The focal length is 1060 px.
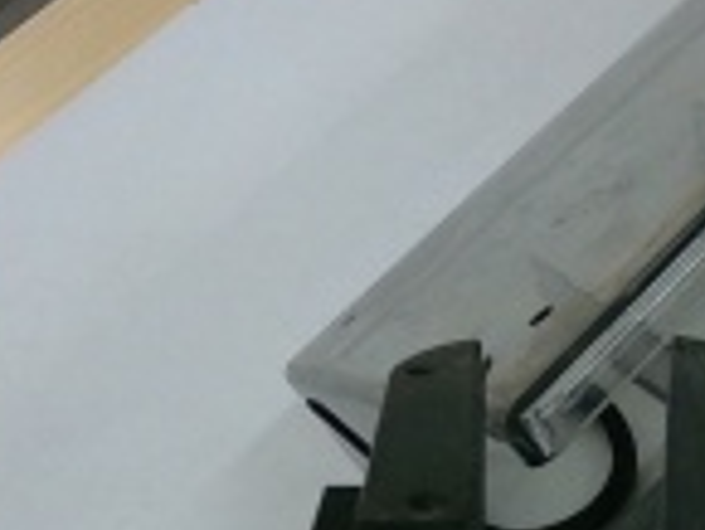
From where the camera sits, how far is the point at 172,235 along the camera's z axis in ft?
1.07

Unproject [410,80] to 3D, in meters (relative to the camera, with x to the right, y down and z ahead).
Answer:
(0.020, -0.057, 0.335)

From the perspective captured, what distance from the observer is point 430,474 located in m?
0.08

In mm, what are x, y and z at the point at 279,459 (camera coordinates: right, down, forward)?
(-17, 48, 263)

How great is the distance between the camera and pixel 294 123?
0.34m

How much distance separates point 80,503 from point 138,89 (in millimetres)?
159

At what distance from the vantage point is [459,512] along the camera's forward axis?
0.251 ft

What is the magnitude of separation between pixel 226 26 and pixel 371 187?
10.8cm

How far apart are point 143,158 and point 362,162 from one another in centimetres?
7.8

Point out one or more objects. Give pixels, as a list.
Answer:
- ring (571,527)

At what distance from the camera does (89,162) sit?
36.3 cm

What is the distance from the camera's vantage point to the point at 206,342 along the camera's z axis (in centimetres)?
29.6

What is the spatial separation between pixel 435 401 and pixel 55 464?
0.21m

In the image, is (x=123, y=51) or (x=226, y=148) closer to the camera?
(x=226, y=148)

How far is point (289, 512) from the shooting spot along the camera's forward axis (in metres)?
0.25

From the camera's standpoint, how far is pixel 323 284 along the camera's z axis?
0.29m
